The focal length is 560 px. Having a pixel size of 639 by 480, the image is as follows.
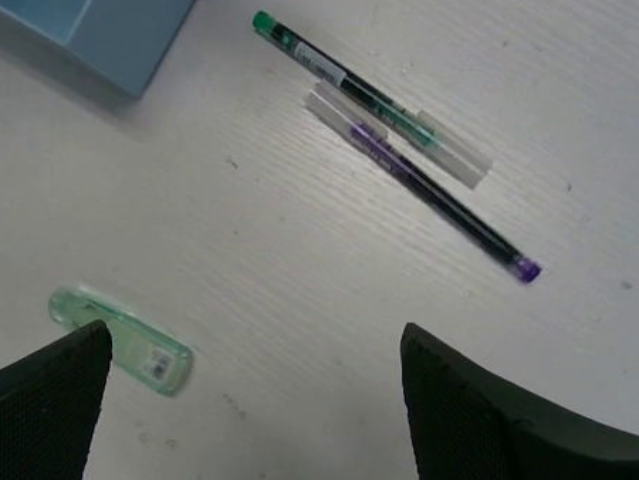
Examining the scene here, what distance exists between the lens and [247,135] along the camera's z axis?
292 mm

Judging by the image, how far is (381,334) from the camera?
0.896ft

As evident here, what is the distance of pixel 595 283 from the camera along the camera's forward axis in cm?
26.4

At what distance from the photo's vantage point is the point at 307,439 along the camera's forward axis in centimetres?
27.2

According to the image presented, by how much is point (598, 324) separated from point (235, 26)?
233 millimetres

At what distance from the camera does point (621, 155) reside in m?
0.268

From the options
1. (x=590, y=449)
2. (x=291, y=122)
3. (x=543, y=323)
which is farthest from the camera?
(x=291, y=122)

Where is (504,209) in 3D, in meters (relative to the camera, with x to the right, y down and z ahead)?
(0.087, -0.014, 0.272)

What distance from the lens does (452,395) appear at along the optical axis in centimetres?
10.8

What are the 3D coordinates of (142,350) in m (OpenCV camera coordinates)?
(-0.090, 0.056, 0.275)

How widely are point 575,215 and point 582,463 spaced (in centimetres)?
22.6

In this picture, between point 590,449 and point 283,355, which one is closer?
point 590,449

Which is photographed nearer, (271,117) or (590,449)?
(590,449)

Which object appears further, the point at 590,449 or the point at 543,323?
the point at 543,323

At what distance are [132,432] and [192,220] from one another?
11.7 cm

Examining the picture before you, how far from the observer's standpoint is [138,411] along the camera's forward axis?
0.284 meters

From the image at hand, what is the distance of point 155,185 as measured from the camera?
0.296 meters

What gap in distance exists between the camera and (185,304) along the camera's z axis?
0.941 feet

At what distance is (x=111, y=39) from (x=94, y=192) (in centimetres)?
8.3

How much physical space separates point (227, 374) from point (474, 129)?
172 mm

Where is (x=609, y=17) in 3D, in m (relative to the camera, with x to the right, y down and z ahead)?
(0.135, -0.104, 0.276)

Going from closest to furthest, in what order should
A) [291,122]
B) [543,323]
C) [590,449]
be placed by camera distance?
1. [590,449]
2. [543,323]
3. [291,122]

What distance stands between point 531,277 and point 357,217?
0.284 ft
